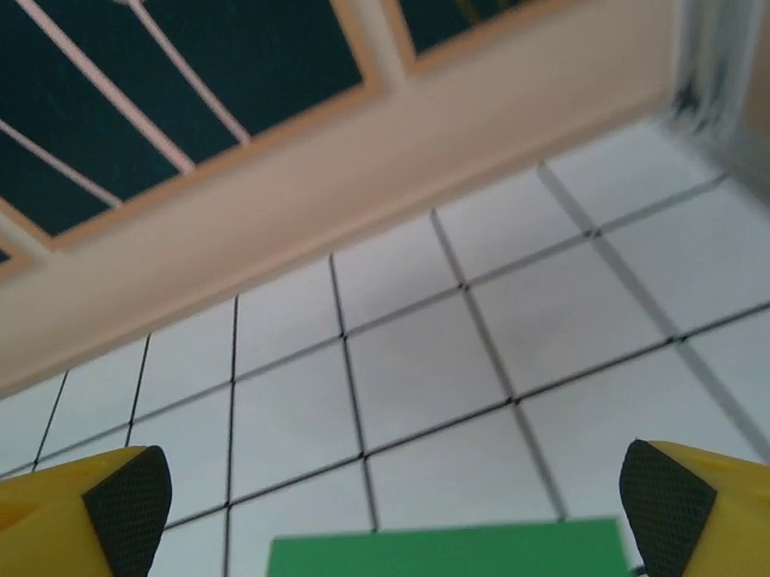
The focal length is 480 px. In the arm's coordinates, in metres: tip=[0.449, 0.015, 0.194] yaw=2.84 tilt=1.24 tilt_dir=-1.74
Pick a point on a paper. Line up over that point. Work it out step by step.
Paper: at (445, 547)
Spot straight below the gripper: below the picture
Error right in the picture ~ -0.042 m
Error up in the picture ~ 0.036 m
Picture right, in the arm's axes = (cos(yaw), sin(yaw)) = (cos(2.84), sin(2.84)) = (-0.955, 0.297)
Picture up, in the arm's axes = (-sin(yaw), cos(yaw)) = (-0.297, -0.955)
Move = error right * picture right + error up * picture up = -0.042 * (-0.955, 0.297) + 0.036 * (-0.297, -0.955) = (0.029, -0.047) m
Goal = tip + move = (0.449, 0.015) + (0.029, -0.047) = (0.478, -0.032) m
Distance to move = sqrt(0.029**2 + (-0.047)**2) = 0.055 m
Lined up before moving (within 0.02 m)? 0.055 >= 0.02, so no
